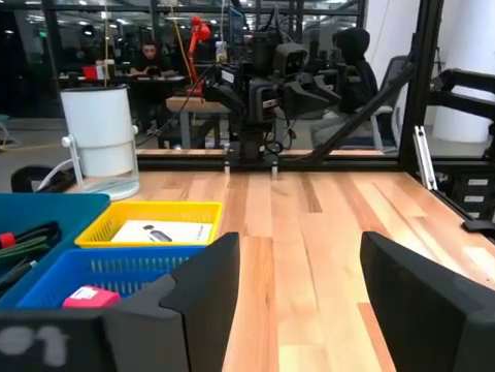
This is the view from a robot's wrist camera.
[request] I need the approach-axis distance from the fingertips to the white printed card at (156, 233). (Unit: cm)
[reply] 28.5
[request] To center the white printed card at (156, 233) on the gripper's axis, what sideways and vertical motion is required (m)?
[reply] left 0.161, down 0.143
